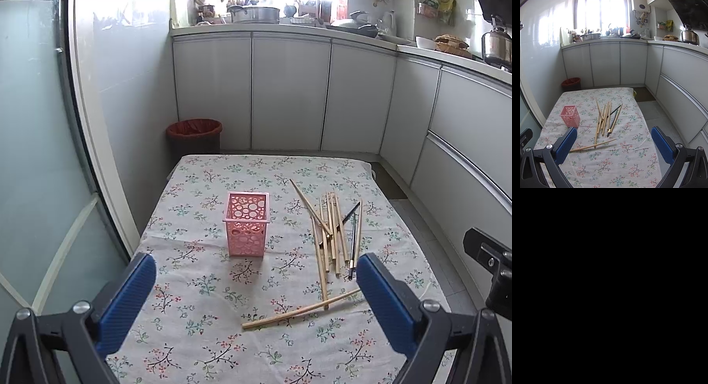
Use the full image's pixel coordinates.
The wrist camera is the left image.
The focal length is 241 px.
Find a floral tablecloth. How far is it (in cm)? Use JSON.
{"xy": [202, 372], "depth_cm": 25.3}
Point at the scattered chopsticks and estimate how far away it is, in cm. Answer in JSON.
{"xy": [330, 239], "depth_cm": 47.3}
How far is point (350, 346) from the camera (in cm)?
28.2
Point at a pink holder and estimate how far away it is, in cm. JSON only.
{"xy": [247, 229], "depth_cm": 39.8}
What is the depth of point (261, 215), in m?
0.463
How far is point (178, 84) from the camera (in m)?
1.117
